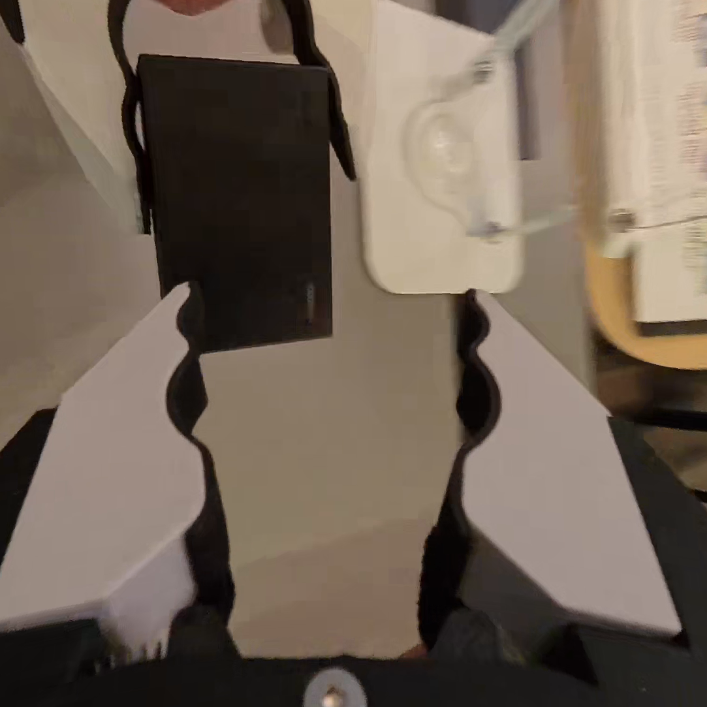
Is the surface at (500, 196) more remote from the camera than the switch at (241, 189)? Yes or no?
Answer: yes
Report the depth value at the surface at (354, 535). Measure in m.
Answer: ~0.389 m
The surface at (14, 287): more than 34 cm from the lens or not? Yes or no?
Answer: no
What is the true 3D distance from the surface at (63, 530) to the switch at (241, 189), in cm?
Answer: ~10.9 cm
